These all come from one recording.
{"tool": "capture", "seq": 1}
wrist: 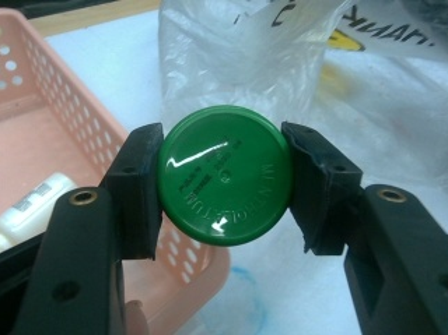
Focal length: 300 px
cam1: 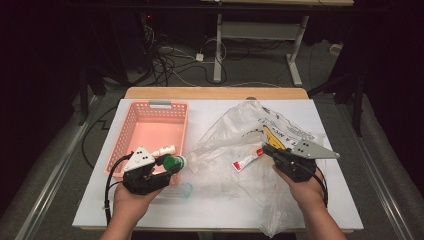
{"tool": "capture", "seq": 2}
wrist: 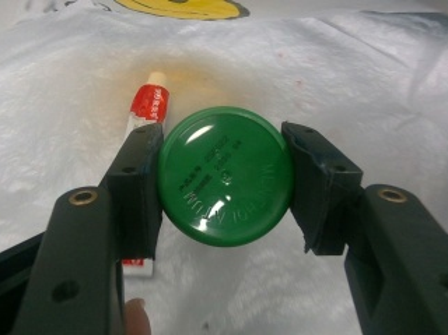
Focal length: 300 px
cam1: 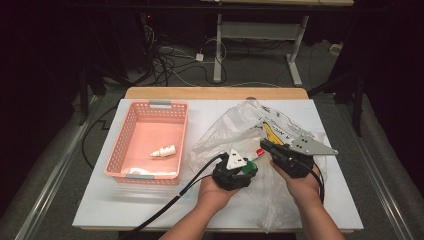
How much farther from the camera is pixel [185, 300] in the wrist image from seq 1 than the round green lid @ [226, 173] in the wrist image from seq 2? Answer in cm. 4.0 centimeters
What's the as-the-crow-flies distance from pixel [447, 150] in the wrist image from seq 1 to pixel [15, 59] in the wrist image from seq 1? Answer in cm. 44.9 centimeters
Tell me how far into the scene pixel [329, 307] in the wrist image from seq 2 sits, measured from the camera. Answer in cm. 13.7 centimeters
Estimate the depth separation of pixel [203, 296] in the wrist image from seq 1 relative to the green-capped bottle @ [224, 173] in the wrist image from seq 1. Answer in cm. 4.3 centimeters
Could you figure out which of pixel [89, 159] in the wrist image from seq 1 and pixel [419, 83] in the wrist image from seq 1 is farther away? pixel [419, 83] in the wrist image from seq 1
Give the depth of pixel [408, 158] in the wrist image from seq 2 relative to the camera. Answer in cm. 19.9 centimeters
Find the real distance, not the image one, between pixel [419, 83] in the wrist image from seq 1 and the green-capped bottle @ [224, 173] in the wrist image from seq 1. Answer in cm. 44.7 centimeters
